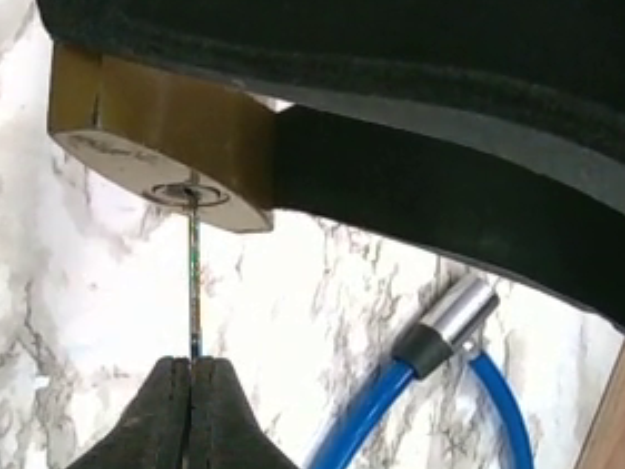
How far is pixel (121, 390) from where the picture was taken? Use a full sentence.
Pixel (121, 390) appears at a camera distance of 38.3 cm.

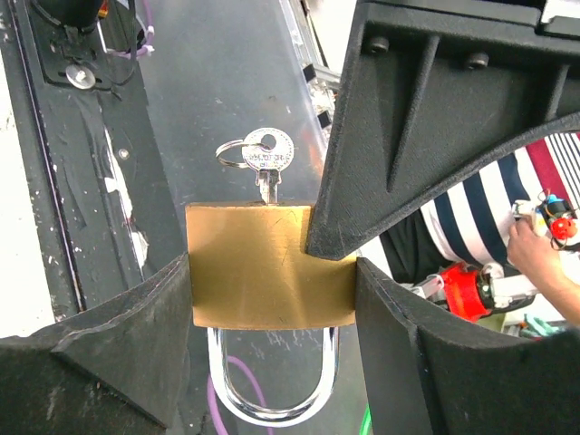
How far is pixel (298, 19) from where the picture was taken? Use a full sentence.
Pixel (298, 19) appears at a camera distance of 81.7 cm.

